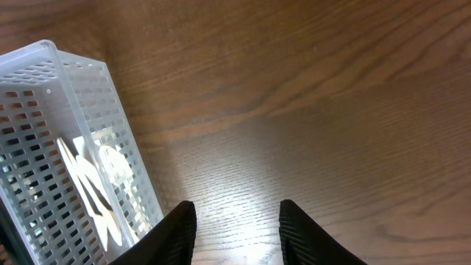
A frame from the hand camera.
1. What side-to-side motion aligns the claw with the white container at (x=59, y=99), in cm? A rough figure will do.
23 centimetres to the left, more or less.
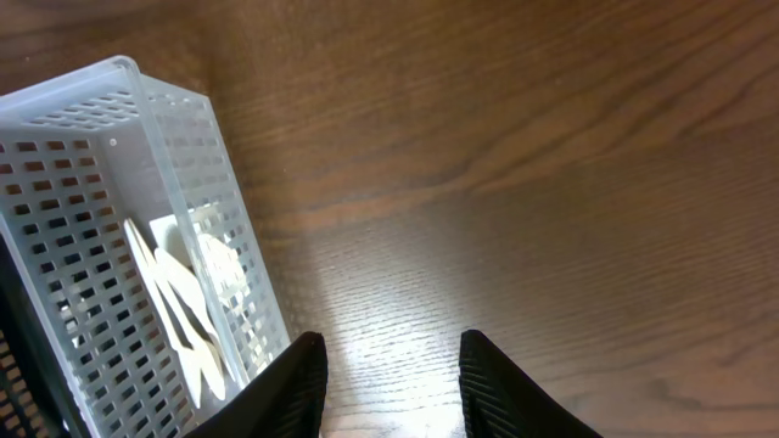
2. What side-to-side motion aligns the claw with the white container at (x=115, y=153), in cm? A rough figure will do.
22 centimetres to the left, more or less.
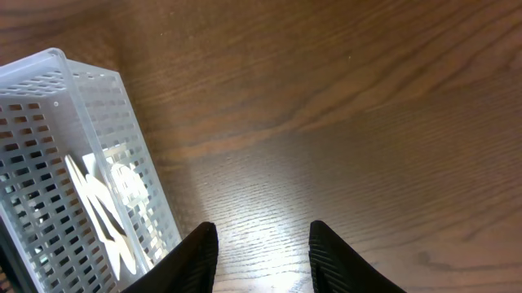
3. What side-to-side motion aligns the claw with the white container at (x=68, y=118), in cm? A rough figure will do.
23 centimetres to the left, more or less.
